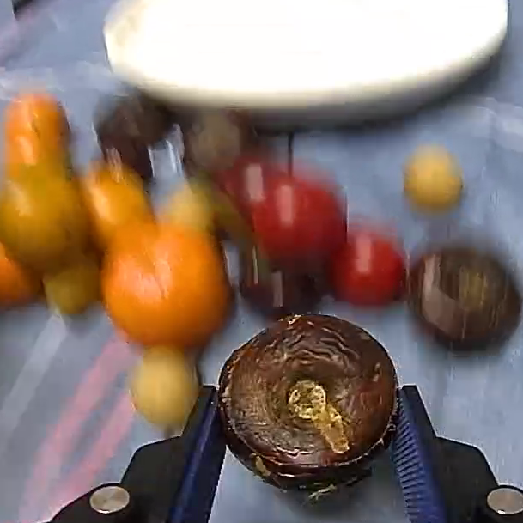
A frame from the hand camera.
[request] Which is smaller in the real world: the small yellow fruit @ <434, 184> or the orange @ <167, 292>?
[reply] The small yellow fruit.
[request] Should the small yellow fruit @ <434, 184> be slid right or left to be centred horizontally, assuming the camera doesn't move?
[reply] Left.
[request] Would a person carrying the white dish @ <286, 25> over to the small yellow fruit @ <434, 184> have to move it toward the right or the left side of the photo?
[reply] Right.
[request] Given a maximum jaw aperture of 2.1in, is the red tomato @ <372, 265> narrow enough to be grasped between the jaws?
[reply] Yes.
[request] Horizontal direction for moving the small yellow fruit @ <434, 184> to the orange @ <167, 292>? (left/right)
[reply] Left.
